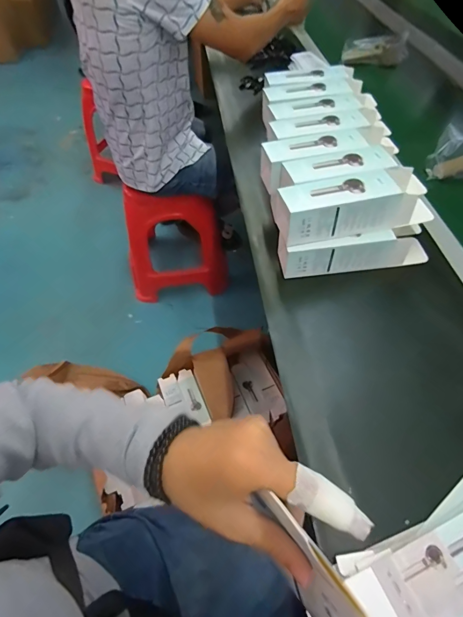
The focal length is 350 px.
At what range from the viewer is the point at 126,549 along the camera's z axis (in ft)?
1.389

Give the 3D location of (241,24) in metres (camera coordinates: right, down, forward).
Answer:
(0.020, -0.593, 0.720)

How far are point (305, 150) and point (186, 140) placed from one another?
60.1cm

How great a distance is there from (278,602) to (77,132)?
265.7 centimetres

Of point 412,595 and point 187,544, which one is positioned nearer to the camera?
point 412,595

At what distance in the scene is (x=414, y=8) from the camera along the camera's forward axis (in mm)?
1592

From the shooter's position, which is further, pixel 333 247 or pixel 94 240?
pixel 94 240

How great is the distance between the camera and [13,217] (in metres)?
1.788

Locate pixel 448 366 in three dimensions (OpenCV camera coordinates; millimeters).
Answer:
(298, 80, 475)

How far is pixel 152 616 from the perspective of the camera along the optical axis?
0.398 m

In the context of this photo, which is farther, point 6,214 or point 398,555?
point 6,214

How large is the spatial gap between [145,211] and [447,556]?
1.126 meters

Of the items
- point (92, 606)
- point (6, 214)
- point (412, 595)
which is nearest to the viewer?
point (412, 595)

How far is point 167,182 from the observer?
39.88 inches

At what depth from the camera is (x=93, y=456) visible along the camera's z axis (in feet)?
0.914

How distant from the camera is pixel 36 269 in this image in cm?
181.2

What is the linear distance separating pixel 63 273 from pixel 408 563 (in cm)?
193.7

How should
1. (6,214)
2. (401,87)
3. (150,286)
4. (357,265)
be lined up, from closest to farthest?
(357,265)
(401,87)
(150,286)
(6,214)

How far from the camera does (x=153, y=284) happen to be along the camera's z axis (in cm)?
140.1

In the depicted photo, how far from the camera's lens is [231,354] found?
1180 millimetres

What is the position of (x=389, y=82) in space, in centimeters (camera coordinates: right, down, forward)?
(47.1, -67.4, 102.9)

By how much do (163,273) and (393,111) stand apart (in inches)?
37.57

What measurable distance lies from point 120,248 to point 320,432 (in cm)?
172.1
